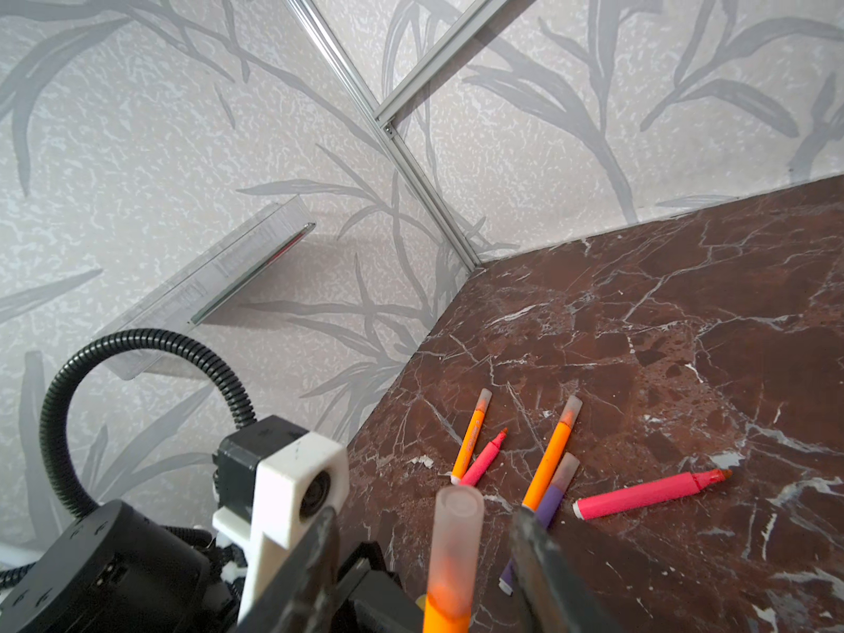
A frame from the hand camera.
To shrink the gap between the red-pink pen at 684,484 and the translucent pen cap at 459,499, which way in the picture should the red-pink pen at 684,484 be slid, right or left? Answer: Left
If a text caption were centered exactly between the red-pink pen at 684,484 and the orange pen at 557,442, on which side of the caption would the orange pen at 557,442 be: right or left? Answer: Left
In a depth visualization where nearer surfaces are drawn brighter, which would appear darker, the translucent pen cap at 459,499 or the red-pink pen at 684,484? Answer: The red-pink pen
